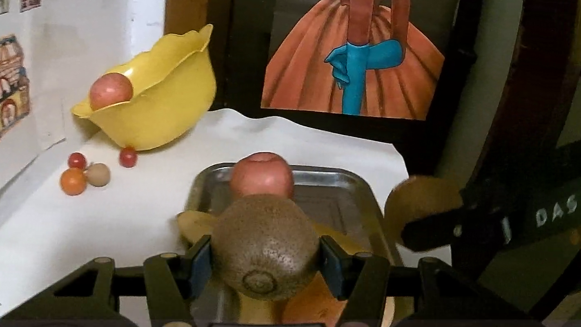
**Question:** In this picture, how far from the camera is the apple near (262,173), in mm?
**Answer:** 289 mm

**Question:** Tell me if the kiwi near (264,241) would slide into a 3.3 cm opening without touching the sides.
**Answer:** no

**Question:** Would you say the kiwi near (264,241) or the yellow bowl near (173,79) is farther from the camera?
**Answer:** the yellow bowl

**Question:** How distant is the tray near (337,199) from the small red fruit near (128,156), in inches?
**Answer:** 10.2 in

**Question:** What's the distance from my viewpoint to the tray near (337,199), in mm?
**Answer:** 344 mm

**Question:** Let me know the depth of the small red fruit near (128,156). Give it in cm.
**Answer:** 34.9 cm

